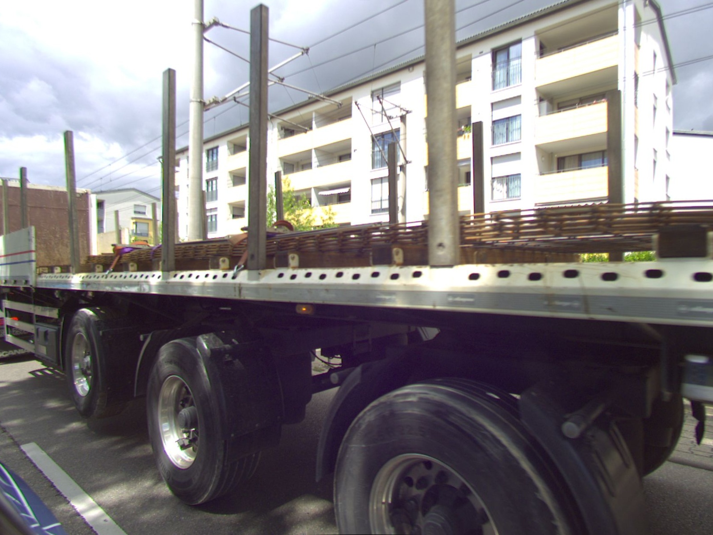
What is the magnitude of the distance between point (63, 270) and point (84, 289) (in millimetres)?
1253

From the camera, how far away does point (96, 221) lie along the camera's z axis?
10813 millimetres

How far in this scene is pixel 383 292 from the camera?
2.13 m

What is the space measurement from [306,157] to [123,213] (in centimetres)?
894

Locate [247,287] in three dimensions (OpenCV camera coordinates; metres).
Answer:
(-0.61, 0.11, 2.52)

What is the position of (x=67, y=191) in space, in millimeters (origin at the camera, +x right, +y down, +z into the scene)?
(-6651, -1707, 10434)

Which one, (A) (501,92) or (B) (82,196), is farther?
(B) (82,196)

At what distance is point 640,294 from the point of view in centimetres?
108

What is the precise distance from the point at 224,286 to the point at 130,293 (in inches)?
43.7

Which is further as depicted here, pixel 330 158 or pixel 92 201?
pixel 92 201

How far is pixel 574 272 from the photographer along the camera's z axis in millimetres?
1147

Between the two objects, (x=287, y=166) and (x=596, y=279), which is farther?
(x=287, y=166)

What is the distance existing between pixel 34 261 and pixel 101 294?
7.31 feet

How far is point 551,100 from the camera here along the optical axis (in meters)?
1.24

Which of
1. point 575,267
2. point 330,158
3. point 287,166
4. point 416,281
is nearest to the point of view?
point 575,267

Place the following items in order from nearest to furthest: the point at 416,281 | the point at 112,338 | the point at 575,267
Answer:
the point at 575,267, the point at 416,281, the point at 112,338

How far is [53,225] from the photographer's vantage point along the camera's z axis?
1017cm

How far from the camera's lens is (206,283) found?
2334mm

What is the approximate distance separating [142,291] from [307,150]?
179 centimetres

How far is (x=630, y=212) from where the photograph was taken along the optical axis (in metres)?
1.22

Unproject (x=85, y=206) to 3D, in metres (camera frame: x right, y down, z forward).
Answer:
(-6.37, -1.40, 10.65)

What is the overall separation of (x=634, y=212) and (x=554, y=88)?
410 millimetres

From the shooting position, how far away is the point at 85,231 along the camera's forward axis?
10624mm
